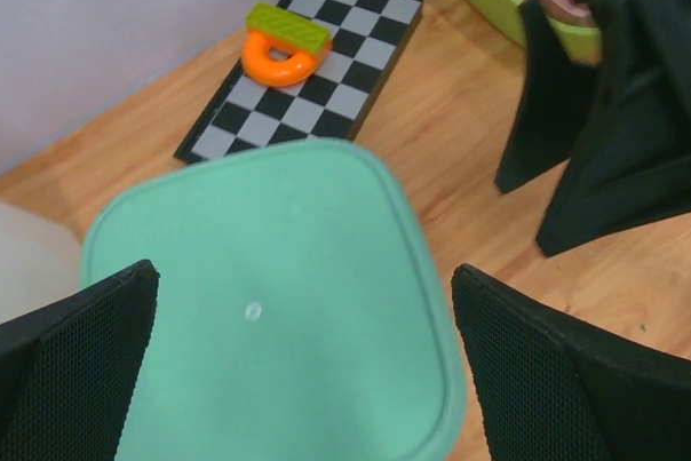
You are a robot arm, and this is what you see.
Only counting the approach direction, the checkerboard located at x=257, y=116 is forward of the fingertip plane by 0.342 metres.
To bring the tool in line with the checkerboard located at x=257, y=116, nudge it left.
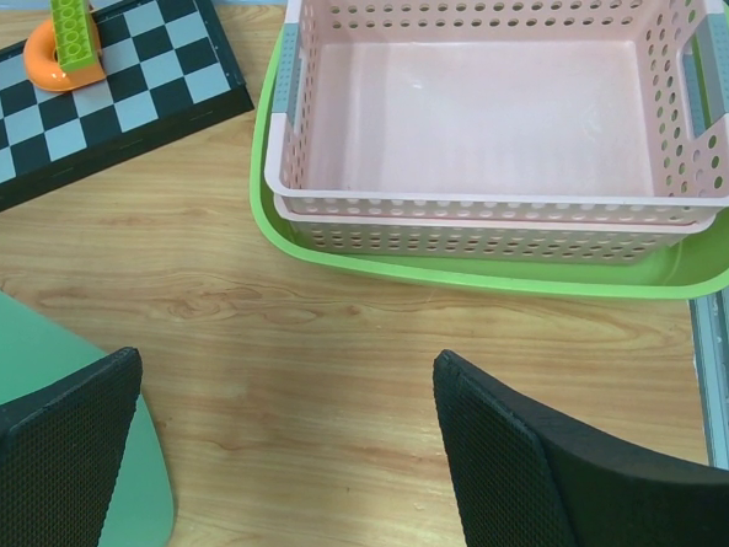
Only counting the approach direction, the pink basket located at x=486, y=111 is forward of the fingertip plane by 0.323 metres.
To bring the tool in line with the green tray located at x=696, y=267, nudge it right.
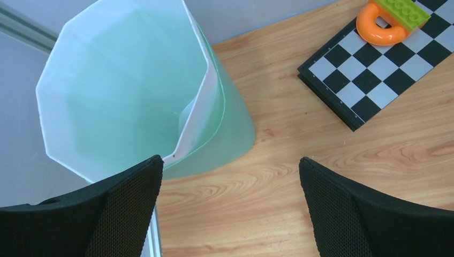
Only counting the approach direction, the chessboard located at x=356, y=73 is forward of the fingertip plane by 0.269 metres.
To bring the tool in line with the chessboard located at x=356, y=73, nudge it right.
